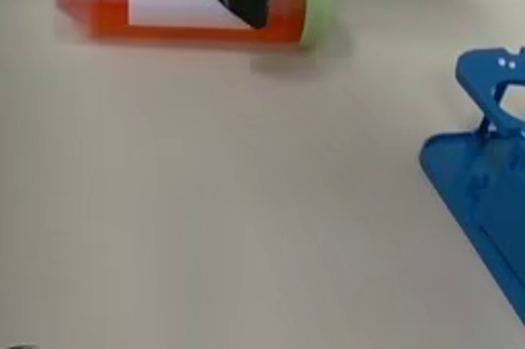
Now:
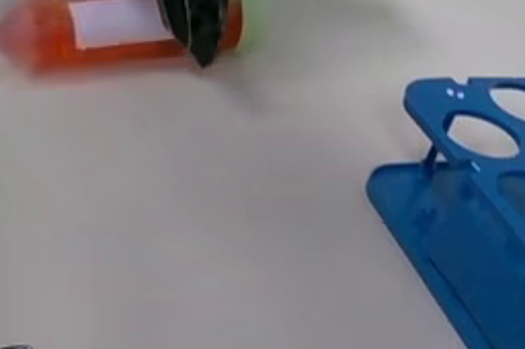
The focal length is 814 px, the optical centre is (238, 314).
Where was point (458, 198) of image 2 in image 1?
[508, 166]
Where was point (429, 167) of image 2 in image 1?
[482, 136]
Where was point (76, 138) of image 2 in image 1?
[141, 113]
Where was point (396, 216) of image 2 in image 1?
[449, 185]
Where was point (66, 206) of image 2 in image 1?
[132, 177]
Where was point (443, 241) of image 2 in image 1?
[493, 207]
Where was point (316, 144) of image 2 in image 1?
[371, 115]
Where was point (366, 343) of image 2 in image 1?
[416, 306]
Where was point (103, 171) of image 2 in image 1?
[166, 144]
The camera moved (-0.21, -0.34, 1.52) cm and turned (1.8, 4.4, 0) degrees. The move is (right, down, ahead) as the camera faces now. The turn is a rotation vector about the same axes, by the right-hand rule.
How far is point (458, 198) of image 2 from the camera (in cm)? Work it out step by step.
Match in image 1: (508, 166)
Lens distortion: small
With the camera's turn undone = (508, 166) rotated by (-1.8, -4.4, 0) degrees = (439, 195)
Shift in x = 439 - 458 = -19 px
Pixels from centre = 439 - 238 = 201 px
Depth = (focal length * move right - pixels from centre * move ahead) / shift = (814 * (-0.21) - 201 * 1.52) / (-19) = (-170.94 - 305.52) / (-19) = -476.46 / (-19) = 25.1 cm
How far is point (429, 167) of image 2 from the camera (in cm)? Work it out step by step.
Match in image 1: (482, 136)
Lens distortion: small
With the camera's turn undone = (482, 136) rotated by (-1.8, -4.4, 0) degrees = (414, 166)
Shift in x = 414 - 429 = -15 px
Pixels from centre = 414 - 238 = 176 px
Depth = (focal length * move right - pixels from centre * move ahead) / shift = (814 * (-0.21) - 176 * 1.52) / (-15) = (-170.94 - 267.52) / (-15) = -438.46 / (-15) = 29.2 cm
